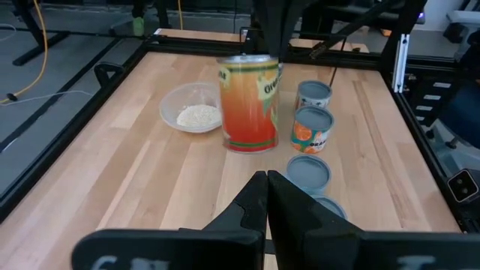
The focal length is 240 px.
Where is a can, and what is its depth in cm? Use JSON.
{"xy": [249, 71], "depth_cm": 24.0}
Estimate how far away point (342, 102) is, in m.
0.607
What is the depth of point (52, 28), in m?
2.903
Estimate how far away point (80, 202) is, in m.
0.398
